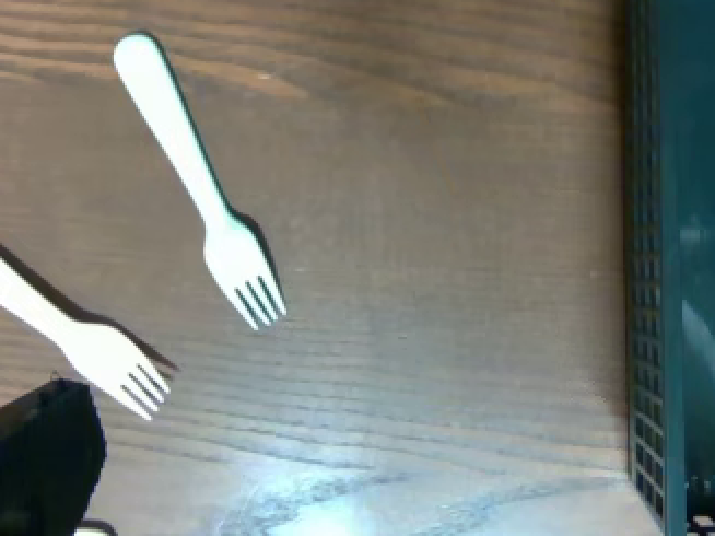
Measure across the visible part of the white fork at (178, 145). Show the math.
True size ≈ 16.2 cm
Endpoints: (124, 37), (268, 325)
Size in the image = √((268 − 124)² + (325 − 37)²) = 322 px
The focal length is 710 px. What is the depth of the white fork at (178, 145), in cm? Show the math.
Distance from the camera = focal length × true size / size in the image = 710 × 16.2 / 322 = 35.7 cm
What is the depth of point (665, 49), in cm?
29.1
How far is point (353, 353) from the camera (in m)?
0.349
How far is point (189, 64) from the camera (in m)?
0.362
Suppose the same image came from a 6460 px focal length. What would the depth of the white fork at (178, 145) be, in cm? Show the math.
Distance from the camera = focal length × true size / size in the image = 6460 × 16.2 / 322 = 325.0 cm
